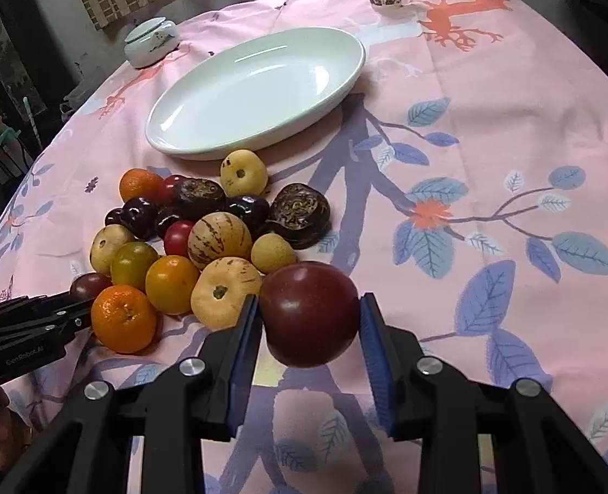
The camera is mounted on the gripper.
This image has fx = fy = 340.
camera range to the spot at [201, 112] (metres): 0.363
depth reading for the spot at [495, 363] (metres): 0.139
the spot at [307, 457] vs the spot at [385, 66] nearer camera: spot at [307, 457]
